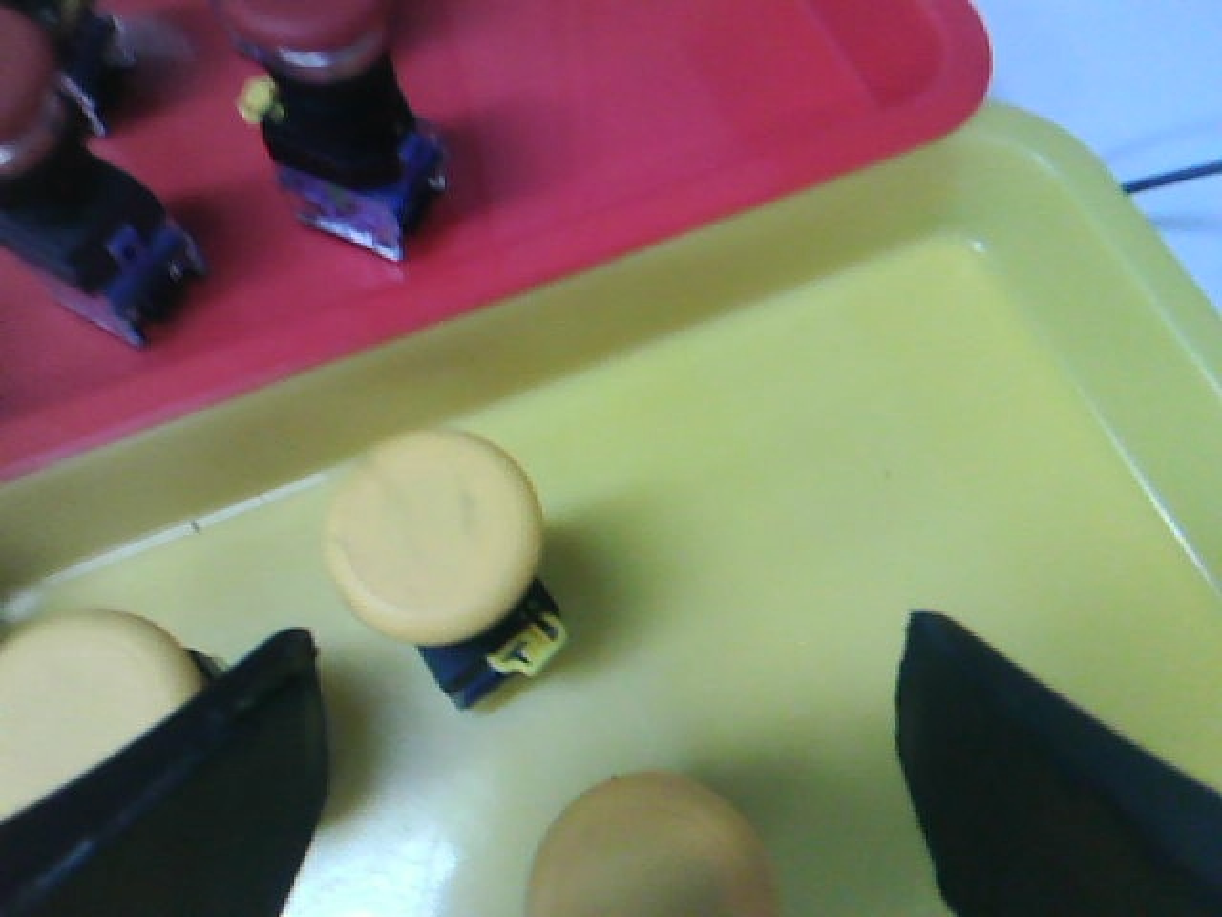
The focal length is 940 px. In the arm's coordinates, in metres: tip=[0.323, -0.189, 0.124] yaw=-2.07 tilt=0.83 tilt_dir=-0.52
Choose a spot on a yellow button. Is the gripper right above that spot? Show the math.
Yellow button: at (434, 524)
Going straight down, the gripper lands at: (624, 752)
Gap right in the image ≈ -0.033 m
Gap up in the image ≈ 0.037 m
Image right, in the arm's axes = (cos(yaw), sin(yaw)) = (cos(-2.07), sin(-2.07)) = (-0.479, -0.878)
Image up, in the arm's axes = (-sin(yaw), cos(yaw)) = (0.878, -0.479)
Move = gap right × image right + gap up × image up = -0.033 × (-0.479, -0.878) + 0.037 × (0.878, -0.479) = (0.048, 0.011) m
Goal = tip + move = (0.323, -0.189) + (0.048, 0.011) = (0.371, -0.178) m
Length of the move = √(0.048² + 0.011²) = 0.049 m
Lined up (within 0.02 m)? 0.049 ≥ 0.02, so no
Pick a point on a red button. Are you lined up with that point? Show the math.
Red button: at (27, 58)
Going straight down, the gripper lands at: (624, 752)
Gap right in the image ≈ -0.119 m
Gap up in the image ≈ 0.133 m
Image right, in the arm's axes = (cos(yaw), sin(yaw)) = (cos(-2.07), sin(-2.07)) = (-0.479, -0.878)
Image up, in the arm's axes = (-sin(yaw), cos(yaw)) = (0.878, -0.479)
Move = gap right × image right + gap up × image up = -0.119 × (-0.479, -0.878) + 0.133 × (0.878, -0.479) = (0.174, 0.041) m
Goal = tip + move = (0.323, -0.189) + (0.174, 0.041) = (0.497, -0.148) m
Length of the move = √(0.174² + 0.041²) = 0.179 m
Lined up (within 0.02 m)? 0.179 ≥ 0.02, so no
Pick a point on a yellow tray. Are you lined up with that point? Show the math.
Yellow tray: at (919, 383)
Going straight down, the gripper lands at: (624, 752)
Gap right in the image ≈ 0.083 m
Gap up in the image ≈ 0.105 m
Image right, in the arm's axes = (cos(yaw), sin(yaw)) = (cos(-2.07), sin(-2.07)) = (-0.479, -0.878)
Image up, in the arm's axes = (-sin(yaw), cos(yaw)) = (0.878, -0.479)
Move = gap right × image right + gap up × image up = 0.083 × (-0.479, -0.878) + 0.105 × (0.878, -0.479) = (0.052, -0.123) m
Goal = tip + move = (0.323, -0.189) + (0.052, -0.123) = (0.375, -0.312) m
Length of the move = √(0.052² + (-0.123)²) = 0.134 m
Lined up (within 0.02 m)? 0.134 ≥ 0.02, so no
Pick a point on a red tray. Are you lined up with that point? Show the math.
Red tray: at (608, 125)
Going straight down, the gripper lands at: (624, 752)
Gap right in the image ≈ 0.000 m
Gap up in the image ≈ 0.192 m
Image right, in the arm's axes = (cos(yaw), sin(yaw)) = (cos(-2.07), sin(-2.07)) = (-0.479, -0.878)
Image up, in the arm's axes = (-sin(yaw), cos(yaw)) = (0.878, -0.479)
Move = gap right × image right + gap up × image up = 0.000 × (-0.479, -0.878) + 0.192 × (0.878, -0.479) = (0.169, -0.092) m
Goal = tip + move = (0.323, -0.189) + (0.169, -0.092) = (0.492, -0.281) m
Length of the move = √(0.169² + (-0.092)²) = 0.192 m
Lined up (within 0.02 m)? 0.192 ≥ 0.02, so no
